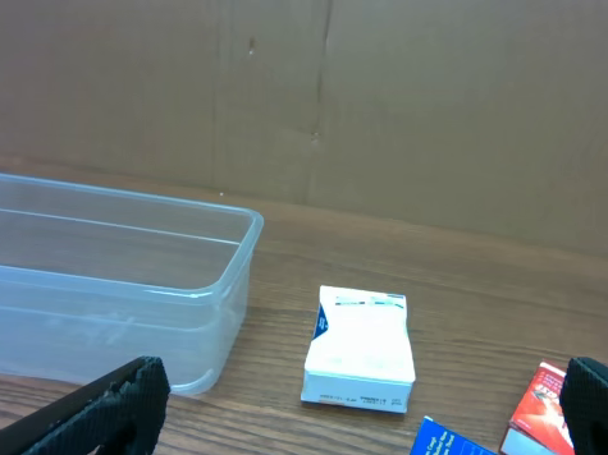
Does the container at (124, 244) lie left or right of the jaws?
Answer:
Left, I think.
Teleop check — nudging the hand 50cm forward, would it still be short of the container?
Answer:
No.
